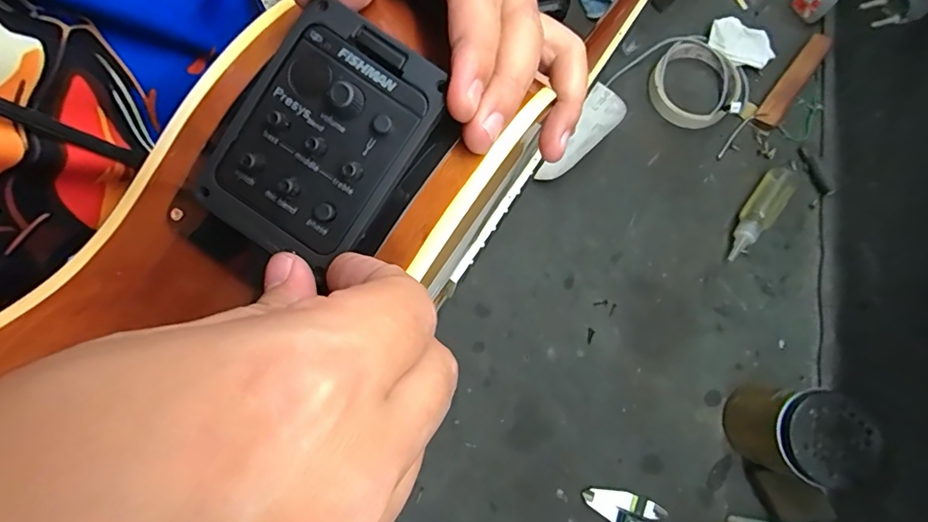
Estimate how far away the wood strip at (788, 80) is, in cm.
48.5
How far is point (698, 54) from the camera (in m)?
0.470
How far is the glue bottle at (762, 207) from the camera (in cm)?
45.6
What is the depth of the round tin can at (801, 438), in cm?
38.6
